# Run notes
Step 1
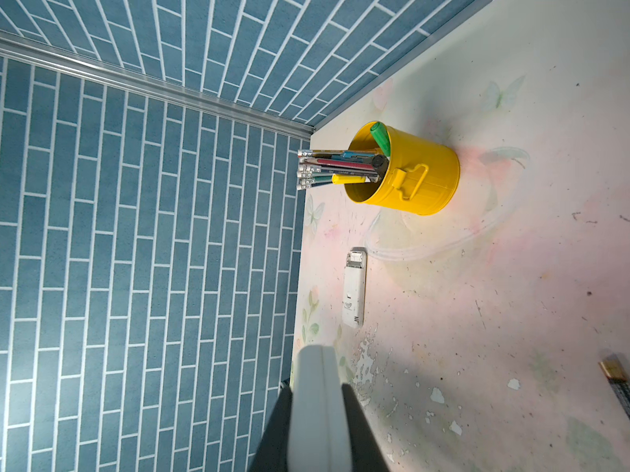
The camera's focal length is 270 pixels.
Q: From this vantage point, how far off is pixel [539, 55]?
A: Estimated at 28.1 cm.
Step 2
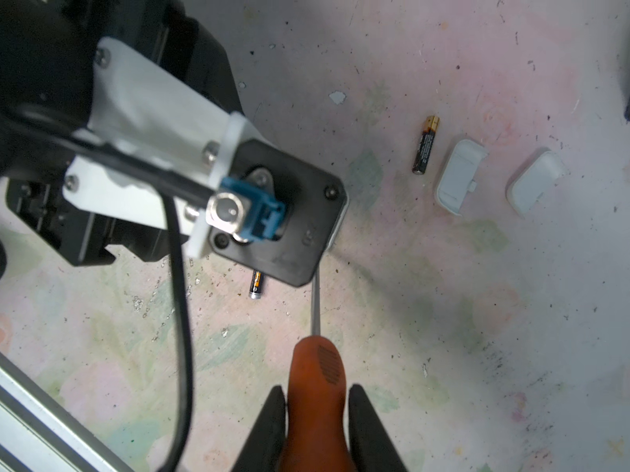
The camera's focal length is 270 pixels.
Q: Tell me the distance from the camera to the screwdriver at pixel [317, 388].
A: The depth is 8.0 cm.
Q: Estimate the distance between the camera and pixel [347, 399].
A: About 8.5 cm from the camera.
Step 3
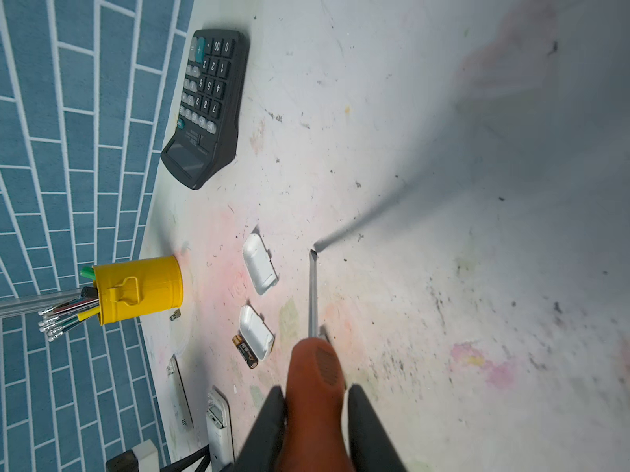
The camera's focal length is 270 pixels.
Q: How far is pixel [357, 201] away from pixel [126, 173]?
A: Roughly 55.6 cm in a straight line.
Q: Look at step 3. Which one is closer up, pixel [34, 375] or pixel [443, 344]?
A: Closer: pixel [443, 344]
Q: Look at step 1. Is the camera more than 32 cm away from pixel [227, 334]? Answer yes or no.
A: yes
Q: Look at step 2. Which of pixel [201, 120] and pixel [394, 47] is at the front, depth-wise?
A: pixel [201, 120]
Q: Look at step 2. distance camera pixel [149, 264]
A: Close to 19.9 cm.
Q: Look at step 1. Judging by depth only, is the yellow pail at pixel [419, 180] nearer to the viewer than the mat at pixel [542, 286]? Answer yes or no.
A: no
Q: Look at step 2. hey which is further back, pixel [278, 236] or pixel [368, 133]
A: The more distant is pixel [368, 133].
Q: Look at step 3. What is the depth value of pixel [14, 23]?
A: Roughly 31.2 cm.
